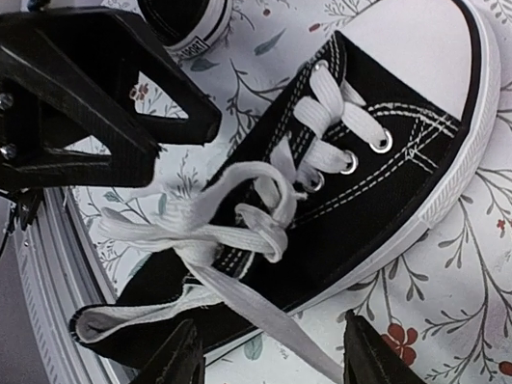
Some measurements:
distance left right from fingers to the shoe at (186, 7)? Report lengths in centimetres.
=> 6.1 centimetres to the left
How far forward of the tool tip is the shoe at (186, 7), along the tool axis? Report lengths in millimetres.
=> Approx. 186 millimetres
